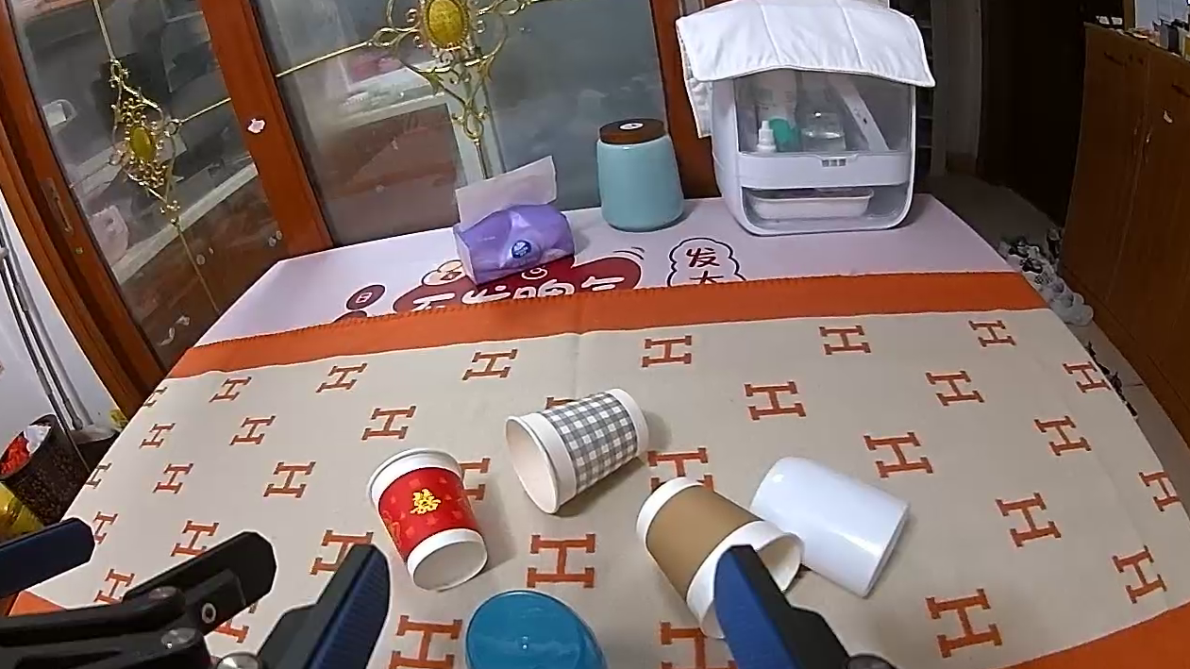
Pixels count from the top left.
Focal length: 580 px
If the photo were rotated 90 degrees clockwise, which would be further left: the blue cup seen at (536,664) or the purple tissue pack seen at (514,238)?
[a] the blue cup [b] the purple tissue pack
[a] the blue cup
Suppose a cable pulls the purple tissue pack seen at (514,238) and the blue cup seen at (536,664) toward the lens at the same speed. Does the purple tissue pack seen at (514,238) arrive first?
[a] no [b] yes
[a] no
